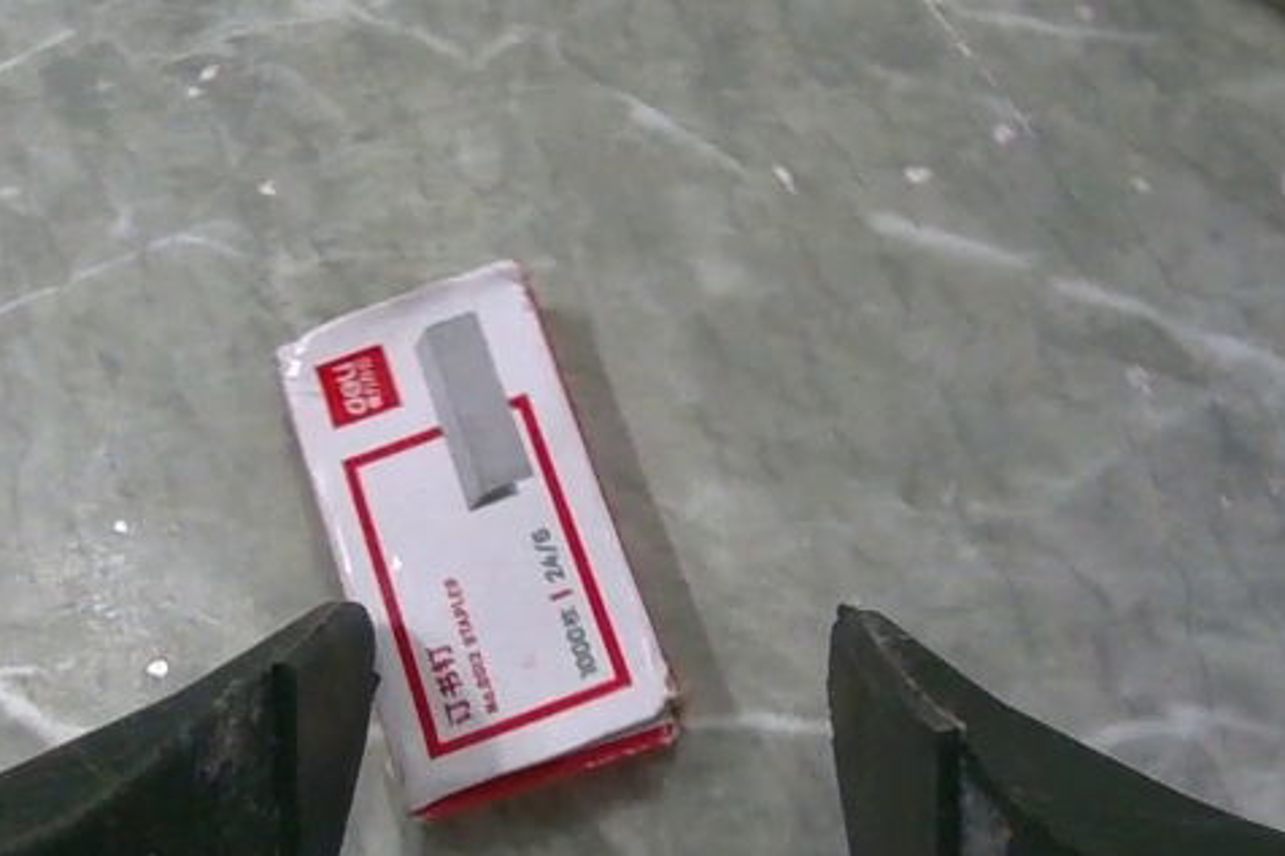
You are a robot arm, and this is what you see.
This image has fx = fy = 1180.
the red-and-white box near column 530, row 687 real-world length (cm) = 7.0
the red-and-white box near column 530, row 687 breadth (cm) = 3.6
